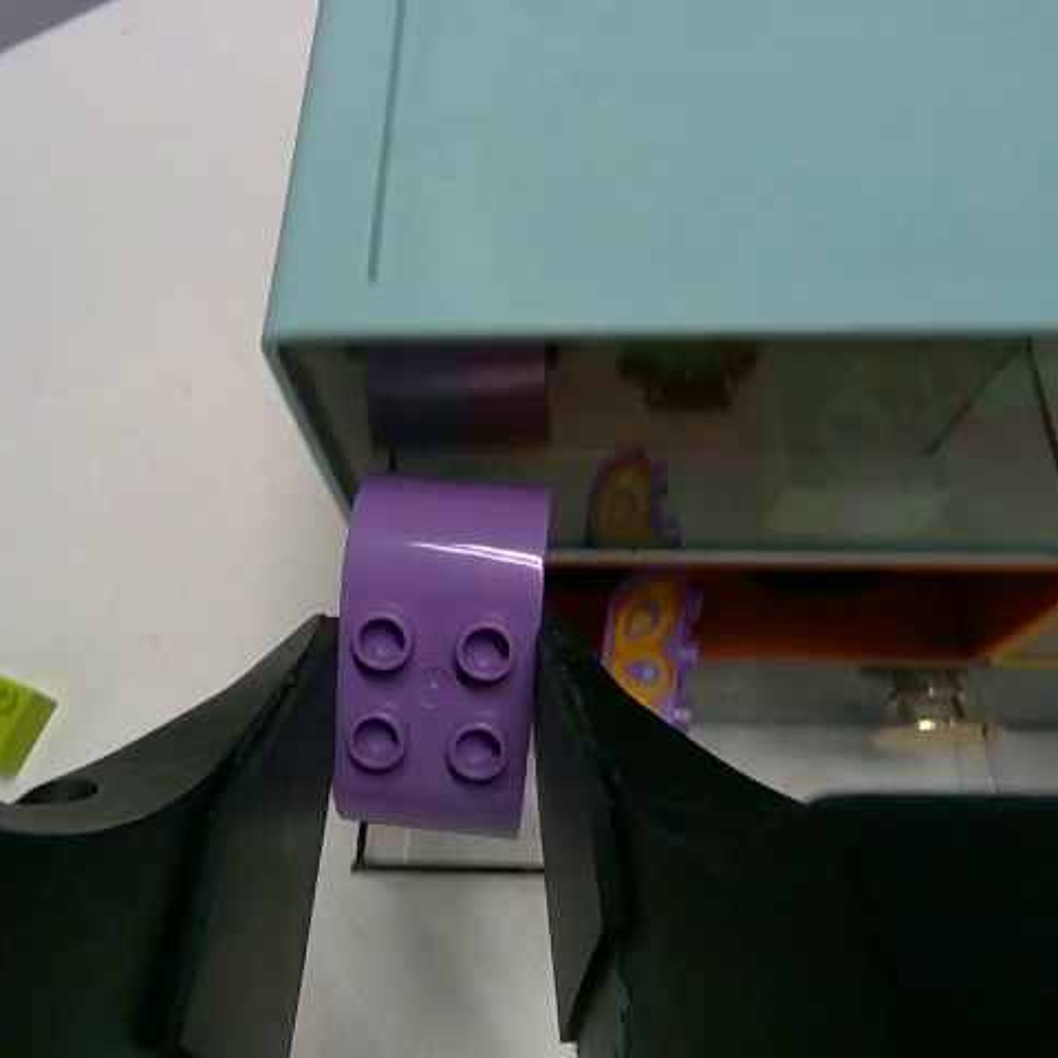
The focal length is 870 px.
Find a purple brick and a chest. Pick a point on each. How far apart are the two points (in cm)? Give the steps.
Purple brick: at (441, 657), depth ≈ 13.4 cm
Chest: at (717, 155), depth ≈ 12.8 cm
Offset in the image plane ≈ 8.6 cm
Depth offset = 13.4 - 12.8 = 0.6 cm
Total distance = √(offset in the image plane² + depth offset²) = √(8.6² + 0.6²) = 8.6 cm
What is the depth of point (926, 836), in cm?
3.3
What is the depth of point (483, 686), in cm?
13.5
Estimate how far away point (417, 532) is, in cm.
13.3
